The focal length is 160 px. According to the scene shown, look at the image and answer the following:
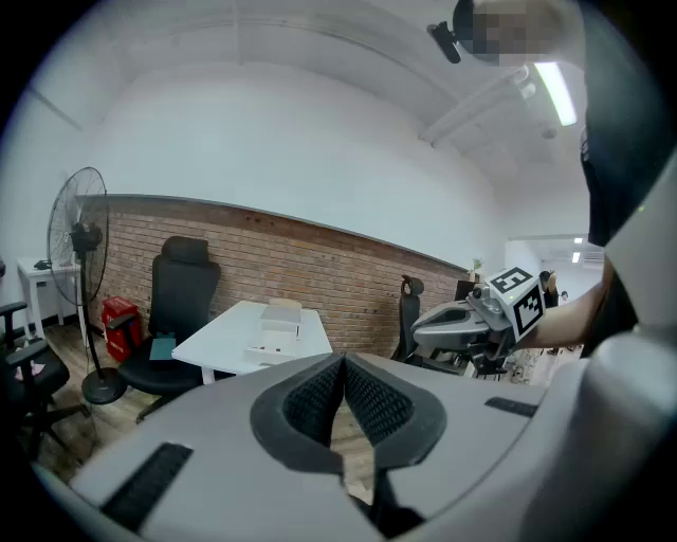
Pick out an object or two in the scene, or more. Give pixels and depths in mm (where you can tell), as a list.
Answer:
- black chair (179, 308)
- box (280, 314): 777 mm
- standing fan (75, 238)

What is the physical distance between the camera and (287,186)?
1031mm

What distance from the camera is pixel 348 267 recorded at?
135.9 cm

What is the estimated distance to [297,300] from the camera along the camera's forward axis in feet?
4.100

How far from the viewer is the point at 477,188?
172.9 centimetres

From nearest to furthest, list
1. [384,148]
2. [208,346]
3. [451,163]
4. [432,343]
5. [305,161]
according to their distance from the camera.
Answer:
[432,343] < [208,346] < [305,161] < [384,148] < [451,163]

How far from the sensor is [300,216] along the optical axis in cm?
108.1

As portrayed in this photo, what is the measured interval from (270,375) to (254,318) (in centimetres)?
94.9

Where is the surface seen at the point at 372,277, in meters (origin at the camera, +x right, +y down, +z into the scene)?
(0.299, 0.048, 1.437)

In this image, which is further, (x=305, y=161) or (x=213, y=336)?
(x=305, y=161)

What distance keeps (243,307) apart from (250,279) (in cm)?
22.8

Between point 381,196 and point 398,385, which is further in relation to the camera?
point 381,196

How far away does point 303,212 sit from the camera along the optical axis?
42.59 inches

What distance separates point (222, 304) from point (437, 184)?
2.345 meters

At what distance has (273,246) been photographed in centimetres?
116.2

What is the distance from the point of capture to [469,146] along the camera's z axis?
56.68 inches

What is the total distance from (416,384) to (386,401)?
1.8 centimetres

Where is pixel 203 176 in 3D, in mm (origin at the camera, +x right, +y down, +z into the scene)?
(-975, -691, 832)
